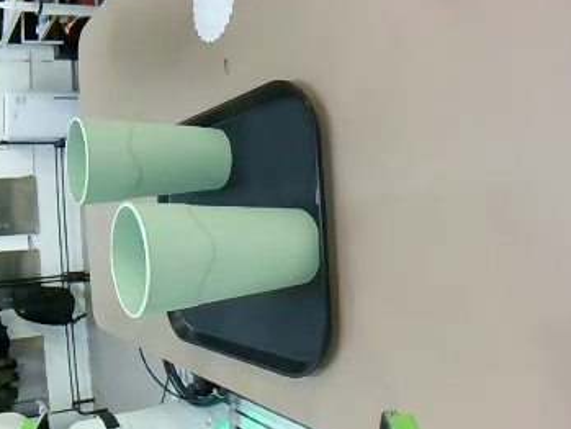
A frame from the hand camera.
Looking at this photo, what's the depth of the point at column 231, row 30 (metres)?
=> 0.60
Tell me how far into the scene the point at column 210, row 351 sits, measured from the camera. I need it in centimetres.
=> 64
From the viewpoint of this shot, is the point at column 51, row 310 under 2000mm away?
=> No.
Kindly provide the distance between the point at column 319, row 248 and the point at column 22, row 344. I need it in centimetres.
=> 388
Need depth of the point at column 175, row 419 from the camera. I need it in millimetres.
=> 936
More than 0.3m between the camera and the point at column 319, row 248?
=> Yes.
